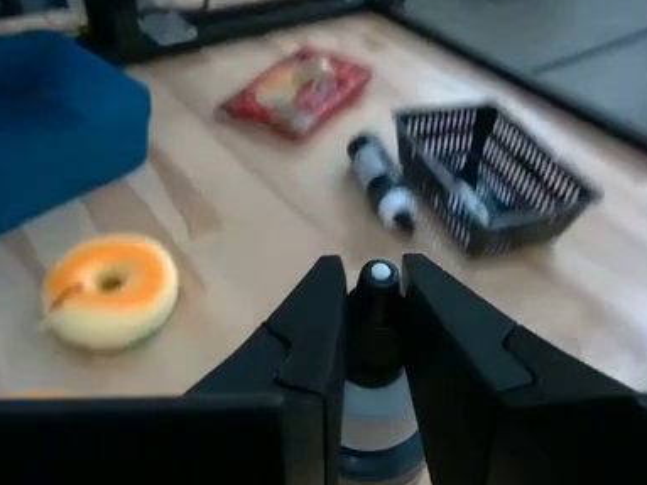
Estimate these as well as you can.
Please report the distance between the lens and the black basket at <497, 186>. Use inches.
Roughly 20 inches.
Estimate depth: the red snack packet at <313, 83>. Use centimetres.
I'd estimate 59 centimetres.
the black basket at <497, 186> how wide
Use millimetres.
158 millimetres wide.
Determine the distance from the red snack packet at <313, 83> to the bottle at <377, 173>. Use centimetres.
It's about 18 centimetres.
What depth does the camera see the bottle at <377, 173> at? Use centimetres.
Maybe 45 centimetres.
